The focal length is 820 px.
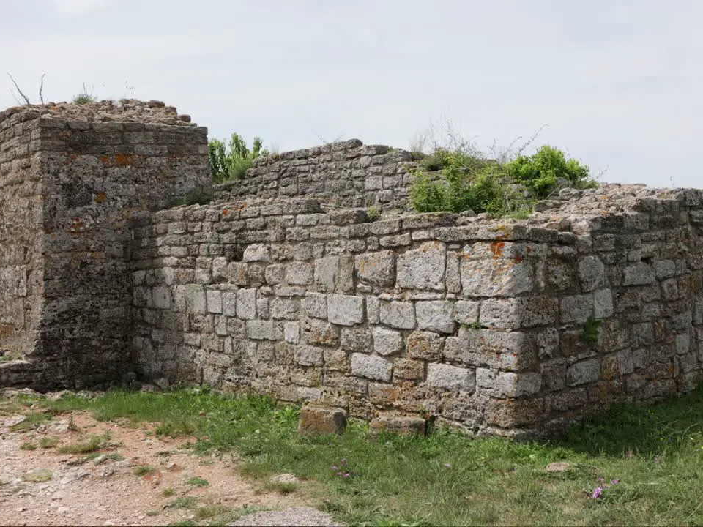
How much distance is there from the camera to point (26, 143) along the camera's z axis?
10133mm

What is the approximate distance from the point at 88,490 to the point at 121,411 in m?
2.50

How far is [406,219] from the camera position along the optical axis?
6986mm

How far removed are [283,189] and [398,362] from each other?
19.1 feet

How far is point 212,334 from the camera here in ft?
29.9

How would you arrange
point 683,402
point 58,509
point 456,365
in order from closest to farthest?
point 58,509
point 456,365
point 683,402

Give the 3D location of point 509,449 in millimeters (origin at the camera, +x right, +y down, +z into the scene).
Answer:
(1184, 1393, 6115)

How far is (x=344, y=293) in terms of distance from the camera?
7564 millimetres

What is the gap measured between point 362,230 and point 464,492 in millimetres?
2759

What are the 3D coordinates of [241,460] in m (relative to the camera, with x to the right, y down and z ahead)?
(-0.86, 1.53, 6.37)

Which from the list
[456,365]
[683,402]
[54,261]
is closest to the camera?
[456,365]

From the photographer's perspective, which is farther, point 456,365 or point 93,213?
point 93,213

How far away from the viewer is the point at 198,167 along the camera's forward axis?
1089cm

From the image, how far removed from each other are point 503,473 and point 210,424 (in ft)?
9.67

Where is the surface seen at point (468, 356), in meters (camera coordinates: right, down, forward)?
(0.93, 0.75, 6.52)

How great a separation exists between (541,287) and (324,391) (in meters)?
2.44

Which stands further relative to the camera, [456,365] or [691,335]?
[691,335]

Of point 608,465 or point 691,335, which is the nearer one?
point 608,465

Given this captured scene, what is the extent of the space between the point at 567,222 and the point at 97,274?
5.89 m

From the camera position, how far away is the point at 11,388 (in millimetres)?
9554

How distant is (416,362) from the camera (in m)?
6.91

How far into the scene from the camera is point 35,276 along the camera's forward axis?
9982 millimetres

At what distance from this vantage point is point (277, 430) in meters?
7.27
